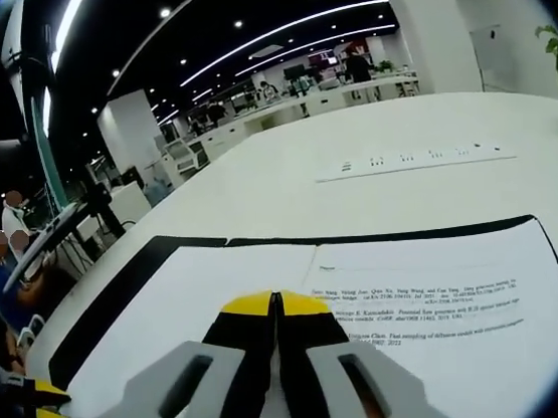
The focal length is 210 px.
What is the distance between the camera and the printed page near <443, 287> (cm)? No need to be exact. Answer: Depth: 8 cm.
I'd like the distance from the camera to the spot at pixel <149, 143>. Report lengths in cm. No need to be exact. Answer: 387 cm from the camera.
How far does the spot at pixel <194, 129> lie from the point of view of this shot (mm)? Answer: It's 4635 mm away.
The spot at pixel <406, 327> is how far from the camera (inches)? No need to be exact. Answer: 3 in, roughly.
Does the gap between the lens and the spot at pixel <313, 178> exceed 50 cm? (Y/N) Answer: N.
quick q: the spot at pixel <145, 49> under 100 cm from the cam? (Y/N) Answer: N.
